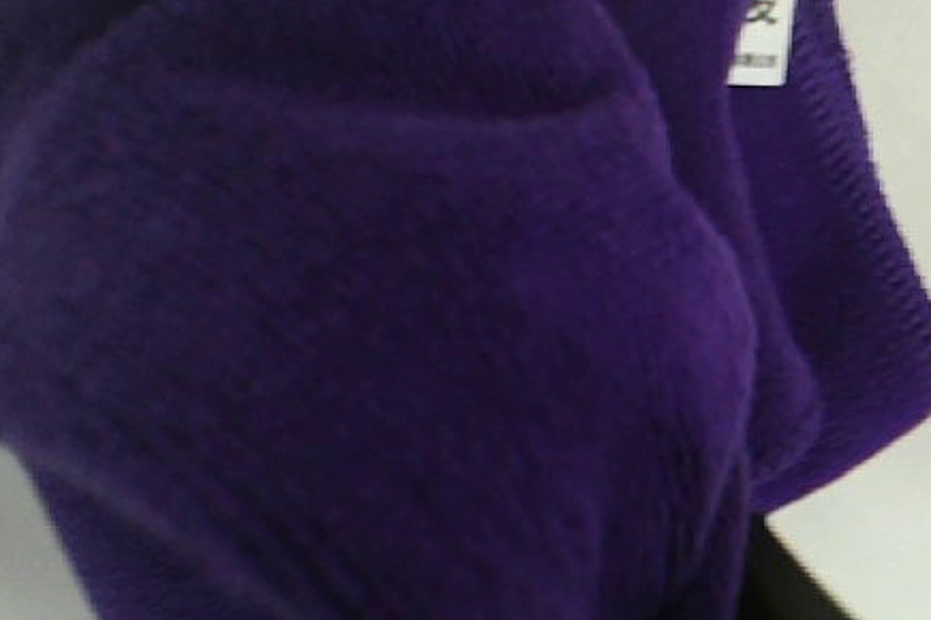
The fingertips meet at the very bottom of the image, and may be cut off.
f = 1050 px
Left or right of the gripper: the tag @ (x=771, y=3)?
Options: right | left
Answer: right
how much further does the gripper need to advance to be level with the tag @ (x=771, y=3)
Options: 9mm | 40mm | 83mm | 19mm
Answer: 83mm
